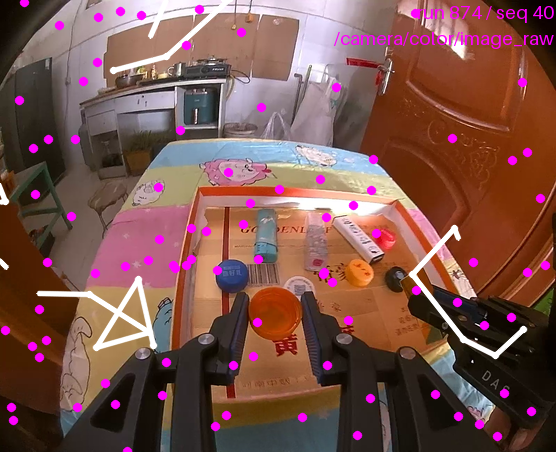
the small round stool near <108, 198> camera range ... 824mm
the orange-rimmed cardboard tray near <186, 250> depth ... 186mm
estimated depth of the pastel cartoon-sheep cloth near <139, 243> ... 211mm
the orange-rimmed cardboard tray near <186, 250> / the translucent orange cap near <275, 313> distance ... 112mm
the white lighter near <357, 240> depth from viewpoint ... 242mm
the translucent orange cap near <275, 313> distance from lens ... 118mm
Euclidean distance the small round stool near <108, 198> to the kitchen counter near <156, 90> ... 832mm
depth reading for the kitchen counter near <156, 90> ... 1006mm
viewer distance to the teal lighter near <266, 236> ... 221mm
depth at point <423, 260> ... 244mm
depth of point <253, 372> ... 143mm
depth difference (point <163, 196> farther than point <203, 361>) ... 209mm
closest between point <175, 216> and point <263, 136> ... point <175, 216>
